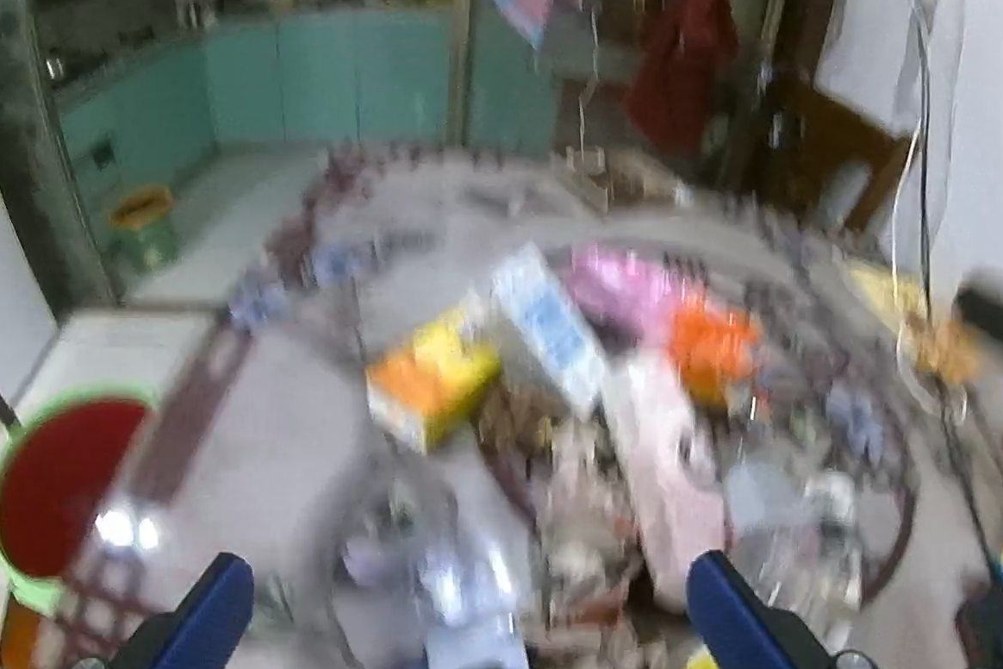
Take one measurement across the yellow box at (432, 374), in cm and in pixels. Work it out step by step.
Actual span ≈ 6.8 cm
Edge pixels: (407, 341), (465, 417)
Apparent span = √((465 − 407)² + (417 − 341)²) = 96 px
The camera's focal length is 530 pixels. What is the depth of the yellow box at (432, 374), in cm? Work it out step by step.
Distance from the camera = focal length × actual span / apparent span = 530 × 6.8 / 96 = 37.5 cm
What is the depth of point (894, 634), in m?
0.27
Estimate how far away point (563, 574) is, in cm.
25.5
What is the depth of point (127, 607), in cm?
26.3
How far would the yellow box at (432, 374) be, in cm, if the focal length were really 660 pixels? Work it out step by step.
Distance from the camera = focal length × actual span / apparent span = 660 × 6.8 / 96 = 46.8 cm
